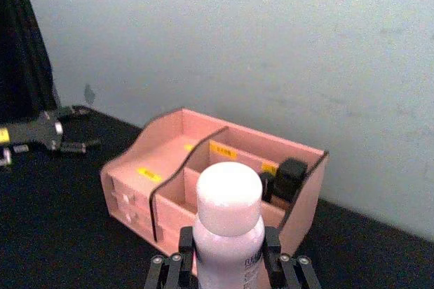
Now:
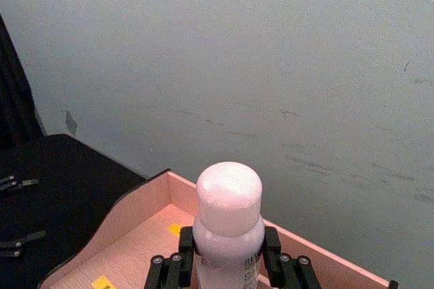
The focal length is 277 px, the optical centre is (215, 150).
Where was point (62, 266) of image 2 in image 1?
[114, 160]
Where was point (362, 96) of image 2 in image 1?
[310, 46]
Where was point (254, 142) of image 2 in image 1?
[243, 88]
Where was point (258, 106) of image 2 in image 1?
[245, 60]
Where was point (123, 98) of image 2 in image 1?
[140, 66]
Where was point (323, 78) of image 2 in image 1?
[287, 36]
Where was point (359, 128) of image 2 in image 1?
[310, 68]
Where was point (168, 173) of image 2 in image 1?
[182, 110]
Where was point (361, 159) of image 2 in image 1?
[312, 90]
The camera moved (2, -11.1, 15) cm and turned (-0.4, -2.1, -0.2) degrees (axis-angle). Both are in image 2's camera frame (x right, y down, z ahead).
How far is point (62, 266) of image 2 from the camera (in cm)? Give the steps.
Same point in image 1: (114, 160)
Lens distortion: small
With the camera's turn undone = (114, 160) rotated by (0.4, 2.1, 0.2) degrees = (125, 158)
Shift in y = 158 - 266 = -108 px
Pixels from centre = 158 - 150 = 8 px
Depth = (focal length · move down - pixels from centre · move ahead) / shift = (277 · (-11.1) - 8 · 15) / (-108) = (-3074.7 - 120) / (-108) = -3194.7 / (-108) = 29.6 cm
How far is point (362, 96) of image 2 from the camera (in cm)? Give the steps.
Same point in image 1: (310, 46)
Lens distortion: small
With the camera's turn undone = (310, 46) rotated by (0.4, 2.1, 0.2) degrees = (322, 43)
Shift in y = 43 - 96 = -53 px
Pixels from centre = 43 - 150 = -107 px
Depth = (focal length · move down - pixels from centre · move ahead) / shift = (277 · (-11.1) - (-107) · 15) / (-53) = (-3074.7 - (-1605)) / (-53) = -1469.7 / (-53) = 27.7 cm
